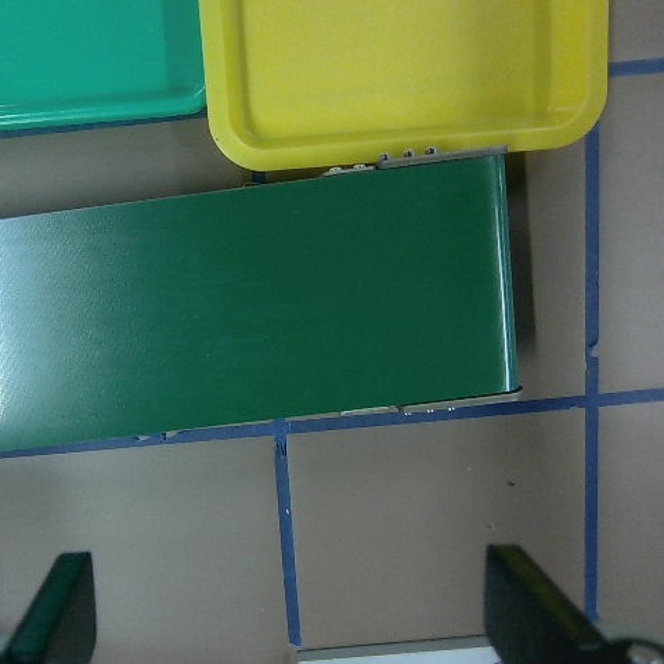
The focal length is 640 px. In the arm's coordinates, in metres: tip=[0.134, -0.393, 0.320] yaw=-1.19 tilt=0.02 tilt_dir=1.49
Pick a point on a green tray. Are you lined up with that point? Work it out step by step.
Green tray: at (338, 293)
Going straight down, the gripper lands at: (264, 380)
Error right in the picture: about 0.048 m
Error up in the picture: about 0.055 m
Picture right, in the arm's axes = (cos(yaw), sin(yaw)) = (cos(-1.19), sin(-1.19)) = (0.372, -0.928)
Picture up, in the arm's axes = (-sin(yaw), cos(yaw)) = (0.928, 0.372)
Move = error right * picture right + error up * picture up = 0.048 * (0.372, -0.928) + 0.055 * (0.928, 0.372) = (0.069, -0.024) m
New position = tip + move = (0.134, -0.393) + (0.069, -0.024) = (0.203, -0.417) m
Distance to move = sqrt(0.069^2 + (-0.024)^2) = 0.073 m
Lined up (within 0.02 m)? 0.073 >= 0.02, so no
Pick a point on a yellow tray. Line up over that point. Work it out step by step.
Yellow tray: at (320, 82)
Going straight down, the gripper lands at: (264, 380)
Error right in the picture: about 0.044 m
Error up in the picture: about 0.201 m
Picture right, in the arm's axes = (cos(yaw), sin(yaw)) = (cos(-1.19), sin(-1.19)) = (0.372, -0.928)
Picture up, in the arm's axes = (-sin(yaw), cos(yaw)) = (0.928, 0.372)
Move = error right * picture right + error up * picture up = 0.044 * (0.372, -0.928) + 0.201 * (0.928, 0.372) = (0.203, 0.034) m
New position = tip + move = (0.134, -0.393) + (0.203, 0.034) = (0.337, -0.359) m
Distance to move = sqrt(0.203^2 + 0.034^2) = 0.206 m
Lined up before the move (within 0.02 m)? 0.206 >= 0.02, so no
